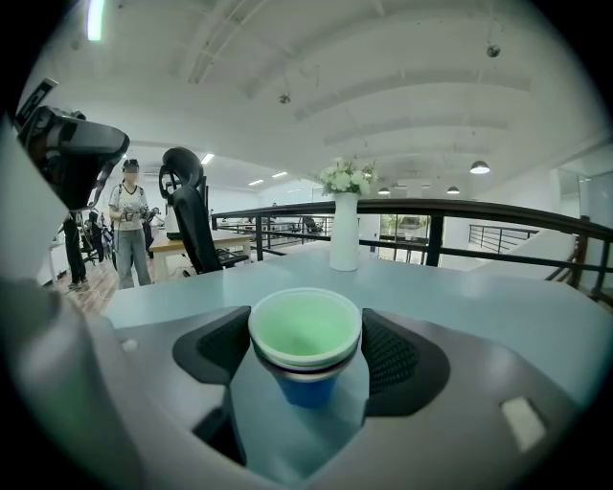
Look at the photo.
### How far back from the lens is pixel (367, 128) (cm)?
Approximately 333.3 centimeters.

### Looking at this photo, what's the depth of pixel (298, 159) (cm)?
Approximately 402.7 centimeters.

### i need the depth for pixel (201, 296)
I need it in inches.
Approximately 10.6 inches.

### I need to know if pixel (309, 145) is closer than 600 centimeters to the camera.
Yes.

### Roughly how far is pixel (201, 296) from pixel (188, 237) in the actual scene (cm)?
Approximately 46.0 centimeters.

